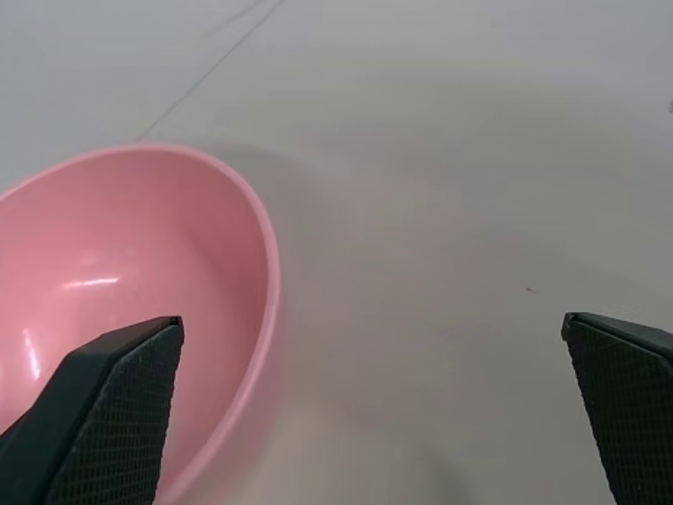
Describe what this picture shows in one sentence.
A robot's gripper, with two dark textured fingers, is over a pale surface, with one finger in front of a shiny pink bowl at the left.
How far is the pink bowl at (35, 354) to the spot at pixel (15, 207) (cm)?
Around 5.3 centimetres, point to point.
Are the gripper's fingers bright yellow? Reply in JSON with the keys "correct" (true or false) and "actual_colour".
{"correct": false, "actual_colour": "black"}
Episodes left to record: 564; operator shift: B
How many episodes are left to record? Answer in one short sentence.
There are 564 episodes left to record.
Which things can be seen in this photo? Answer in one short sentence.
A pink bowl, a pale surface and two dark gripper fingers are in view.
